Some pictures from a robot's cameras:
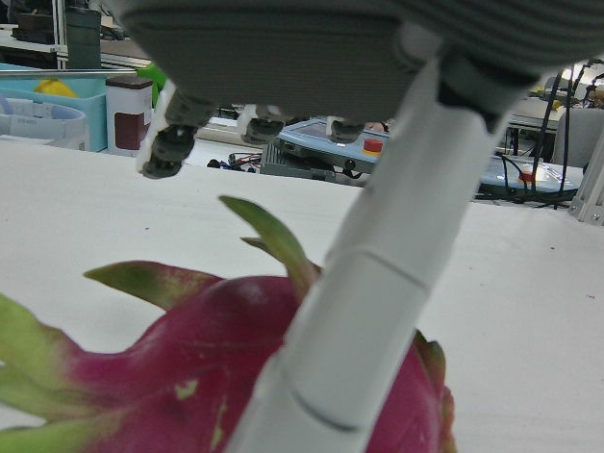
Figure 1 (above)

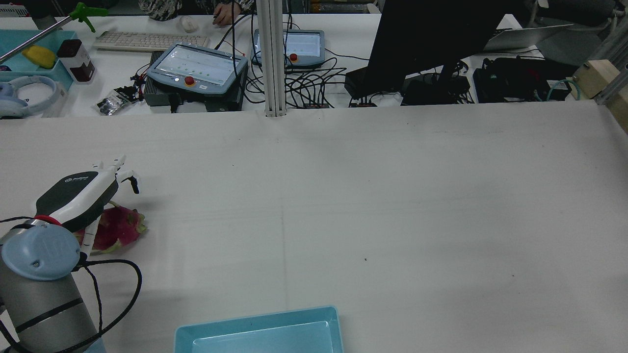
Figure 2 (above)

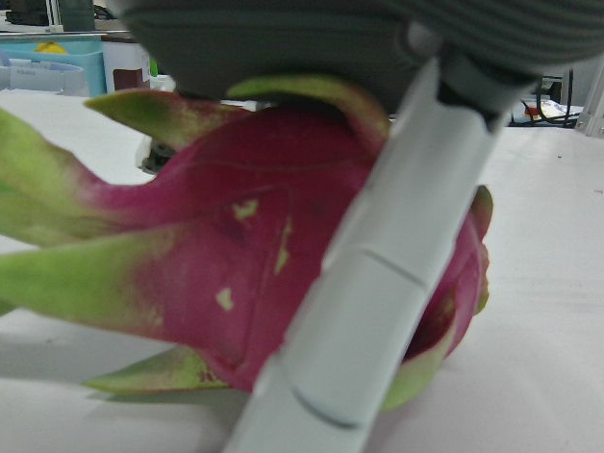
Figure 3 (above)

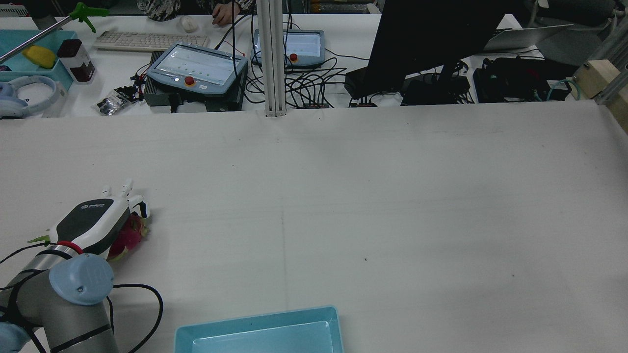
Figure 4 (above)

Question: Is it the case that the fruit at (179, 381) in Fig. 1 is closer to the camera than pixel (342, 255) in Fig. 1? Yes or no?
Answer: No

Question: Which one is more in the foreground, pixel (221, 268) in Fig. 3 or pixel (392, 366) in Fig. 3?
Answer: pixel (392, 366) in Fig. 3

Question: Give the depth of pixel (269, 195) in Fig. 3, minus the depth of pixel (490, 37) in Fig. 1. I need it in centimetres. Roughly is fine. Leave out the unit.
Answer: 3

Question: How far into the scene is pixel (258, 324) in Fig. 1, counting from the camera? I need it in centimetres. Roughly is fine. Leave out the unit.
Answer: 15

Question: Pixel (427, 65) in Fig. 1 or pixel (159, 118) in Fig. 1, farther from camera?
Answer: pixel (159, 118) in Fig. 1

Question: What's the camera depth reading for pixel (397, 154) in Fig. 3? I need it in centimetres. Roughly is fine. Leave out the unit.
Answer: 7

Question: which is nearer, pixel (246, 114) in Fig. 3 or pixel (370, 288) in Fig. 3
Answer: pixel (370, 288) in Fig. 3

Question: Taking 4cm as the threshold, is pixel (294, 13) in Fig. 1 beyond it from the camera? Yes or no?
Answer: Yes

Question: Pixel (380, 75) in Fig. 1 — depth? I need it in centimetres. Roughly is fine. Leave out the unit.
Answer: 9

